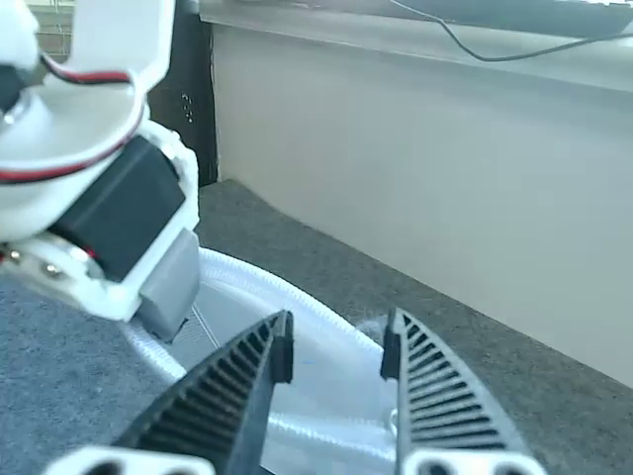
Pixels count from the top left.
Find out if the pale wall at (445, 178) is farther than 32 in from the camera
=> No.
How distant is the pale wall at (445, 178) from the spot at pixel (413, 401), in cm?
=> Around 36.4 cm.
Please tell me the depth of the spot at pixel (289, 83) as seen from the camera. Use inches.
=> Around 19.9 in.
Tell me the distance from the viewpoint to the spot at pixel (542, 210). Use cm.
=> Around 38.2 cm.
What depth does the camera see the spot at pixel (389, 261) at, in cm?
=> Around 54.0 cm.
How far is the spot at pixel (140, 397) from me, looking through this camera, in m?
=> Around 0.357 m.
